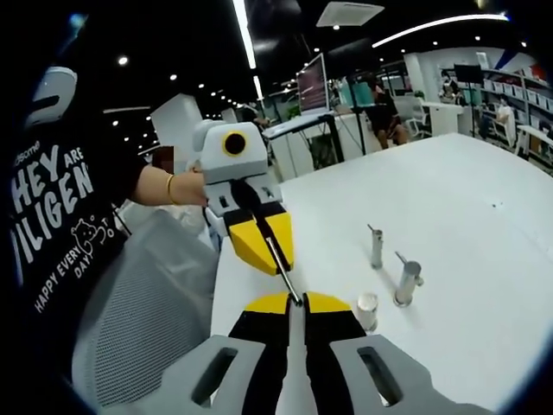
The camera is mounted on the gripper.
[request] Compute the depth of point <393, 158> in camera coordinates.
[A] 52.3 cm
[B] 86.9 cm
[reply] [A]
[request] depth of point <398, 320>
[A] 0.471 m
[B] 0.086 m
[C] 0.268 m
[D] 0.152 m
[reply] [D]
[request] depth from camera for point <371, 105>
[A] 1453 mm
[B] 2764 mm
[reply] [A]
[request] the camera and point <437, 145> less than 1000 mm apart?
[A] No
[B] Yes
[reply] [B]
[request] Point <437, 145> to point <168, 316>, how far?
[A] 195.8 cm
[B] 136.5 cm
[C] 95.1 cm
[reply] [C]
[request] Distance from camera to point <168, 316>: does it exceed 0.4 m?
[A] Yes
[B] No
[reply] [B]
